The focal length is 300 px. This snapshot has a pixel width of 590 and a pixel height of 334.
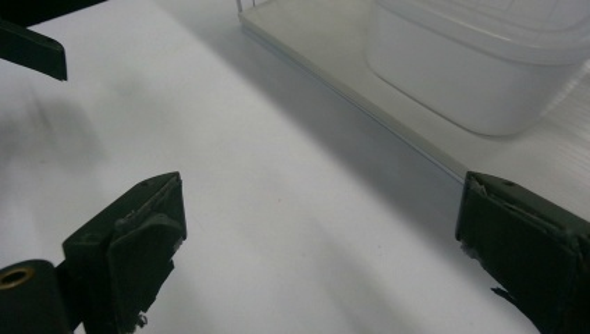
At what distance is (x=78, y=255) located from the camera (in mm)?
56

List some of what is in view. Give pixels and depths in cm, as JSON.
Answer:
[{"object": "white plastic container", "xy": [480, 77], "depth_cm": 15.4}]

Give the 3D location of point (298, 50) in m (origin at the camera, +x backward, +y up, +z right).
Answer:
(-0.247, 0.095, 0.003)

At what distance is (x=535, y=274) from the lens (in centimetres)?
6.8

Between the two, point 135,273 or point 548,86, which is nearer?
point 135,273

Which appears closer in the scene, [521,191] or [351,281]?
[521,191]

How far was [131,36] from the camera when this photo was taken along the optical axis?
312 millimetres

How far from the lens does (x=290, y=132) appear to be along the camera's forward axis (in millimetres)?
217

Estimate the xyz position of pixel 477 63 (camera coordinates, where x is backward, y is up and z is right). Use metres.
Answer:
(-0.150, 0.052, 0.092)

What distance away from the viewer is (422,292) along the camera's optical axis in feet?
0.488

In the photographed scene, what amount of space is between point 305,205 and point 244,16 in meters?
0.207

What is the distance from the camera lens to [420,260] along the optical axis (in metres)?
0.158

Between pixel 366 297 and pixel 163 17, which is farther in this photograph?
pixel 163 17

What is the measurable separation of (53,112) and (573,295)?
12.89 inches

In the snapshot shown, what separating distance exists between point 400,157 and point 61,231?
0.711ft

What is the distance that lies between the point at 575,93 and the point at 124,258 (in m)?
0.265

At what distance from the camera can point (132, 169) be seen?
0.209 metres

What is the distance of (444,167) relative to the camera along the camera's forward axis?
0.605ft
